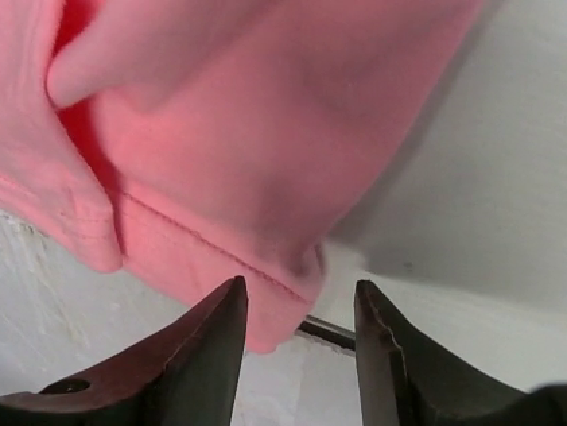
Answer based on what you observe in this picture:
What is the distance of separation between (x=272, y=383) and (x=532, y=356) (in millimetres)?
108

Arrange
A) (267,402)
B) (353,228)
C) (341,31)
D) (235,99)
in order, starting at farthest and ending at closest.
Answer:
(267,402), (353,228), (235,99), (341,31)

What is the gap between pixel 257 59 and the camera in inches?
4.57

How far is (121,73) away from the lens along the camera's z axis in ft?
0.39

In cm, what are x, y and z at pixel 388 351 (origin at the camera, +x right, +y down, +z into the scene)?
(1.9, 2.5, 9.4)

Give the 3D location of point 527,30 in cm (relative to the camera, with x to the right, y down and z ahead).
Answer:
(4.5, -3.4, 9.6)

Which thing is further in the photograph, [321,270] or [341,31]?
[321,270]

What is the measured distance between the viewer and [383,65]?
4.21 inches

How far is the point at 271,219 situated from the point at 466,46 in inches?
2.68

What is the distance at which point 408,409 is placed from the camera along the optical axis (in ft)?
0.24

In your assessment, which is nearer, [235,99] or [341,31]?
[341,31]

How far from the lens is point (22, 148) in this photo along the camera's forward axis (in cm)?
14.6

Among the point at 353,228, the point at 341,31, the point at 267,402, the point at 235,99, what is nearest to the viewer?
the point at 341,31

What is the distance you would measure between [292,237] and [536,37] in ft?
0.26

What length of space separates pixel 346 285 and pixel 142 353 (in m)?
0.08

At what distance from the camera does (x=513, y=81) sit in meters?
0.10

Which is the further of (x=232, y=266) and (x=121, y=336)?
(x=121, y=336)

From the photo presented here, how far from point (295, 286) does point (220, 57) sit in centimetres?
7.2

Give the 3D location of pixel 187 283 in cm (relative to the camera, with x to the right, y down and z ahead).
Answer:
(-3.1, 2.3, 17.3)

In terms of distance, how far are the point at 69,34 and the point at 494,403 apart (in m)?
0.11

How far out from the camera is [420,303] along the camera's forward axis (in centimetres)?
15.5

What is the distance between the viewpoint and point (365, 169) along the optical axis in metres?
0.12

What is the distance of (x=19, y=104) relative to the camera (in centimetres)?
13.2
